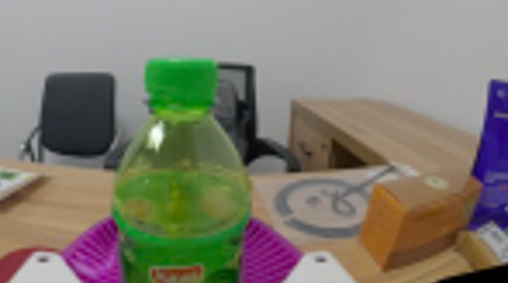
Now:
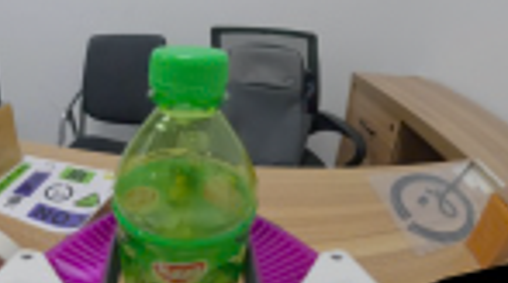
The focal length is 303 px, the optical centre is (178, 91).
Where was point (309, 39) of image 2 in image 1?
[247, 71]
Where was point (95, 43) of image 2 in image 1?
[52, 80]
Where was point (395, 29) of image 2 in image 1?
[343, 56]
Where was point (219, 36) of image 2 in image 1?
hidden
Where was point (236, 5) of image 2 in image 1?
[183, 43]
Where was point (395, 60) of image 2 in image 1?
[345, 86]
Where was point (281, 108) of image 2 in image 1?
hidden
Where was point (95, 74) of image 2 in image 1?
[51, 109]
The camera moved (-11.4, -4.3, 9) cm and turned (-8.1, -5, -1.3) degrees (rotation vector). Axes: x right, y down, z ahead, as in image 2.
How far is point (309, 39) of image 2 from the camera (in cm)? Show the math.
Match in image 1: (247, 71)
Lens distortion: too large to triangulate
Estimated depth ≈ 106.6 cm
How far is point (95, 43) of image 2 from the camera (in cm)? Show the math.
Match in image 1: (52, 80)
Lens distortion: too large to triangulate
Estimated depth ≈ 131.1 cm
